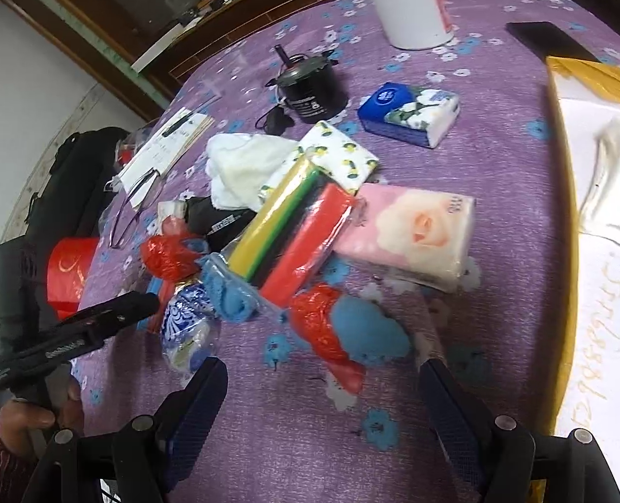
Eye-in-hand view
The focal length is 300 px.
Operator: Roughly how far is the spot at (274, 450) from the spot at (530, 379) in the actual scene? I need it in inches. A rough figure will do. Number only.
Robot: 6
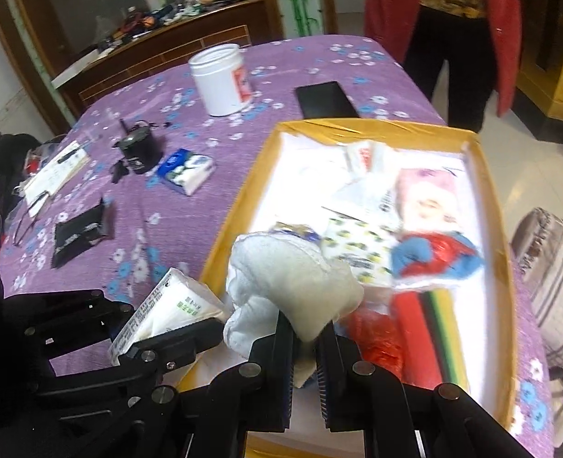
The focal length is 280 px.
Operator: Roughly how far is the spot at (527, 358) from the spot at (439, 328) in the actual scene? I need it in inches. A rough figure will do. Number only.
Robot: 4
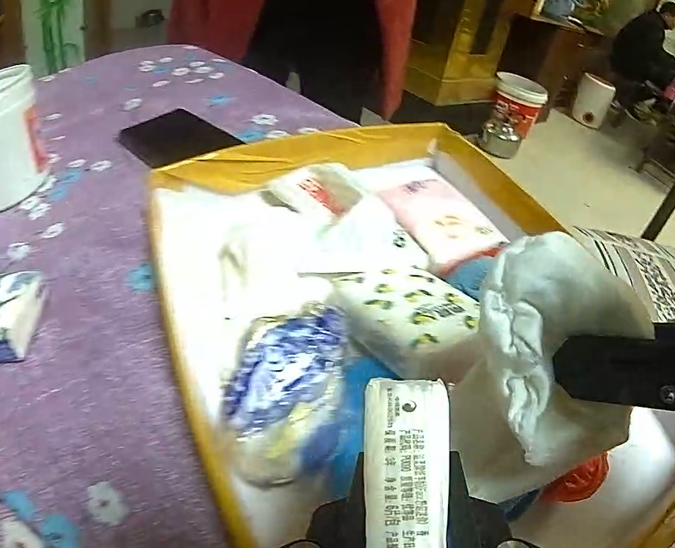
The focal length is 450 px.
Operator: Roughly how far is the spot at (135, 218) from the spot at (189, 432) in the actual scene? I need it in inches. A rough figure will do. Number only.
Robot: 7
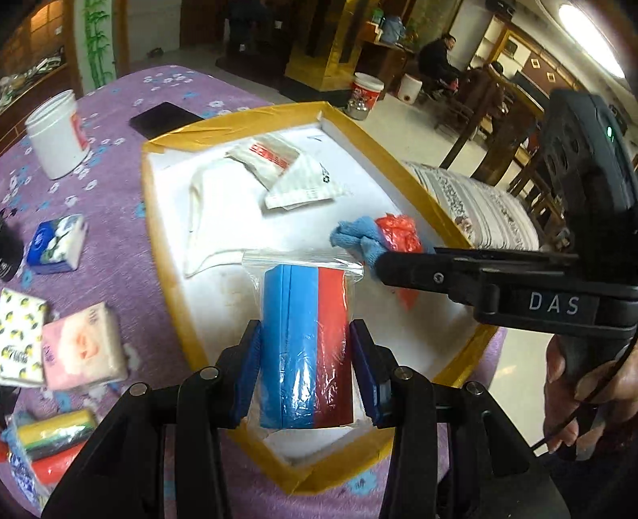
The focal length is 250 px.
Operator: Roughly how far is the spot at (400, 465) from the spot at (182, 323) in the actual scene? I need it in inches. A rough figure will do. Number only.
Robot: 5
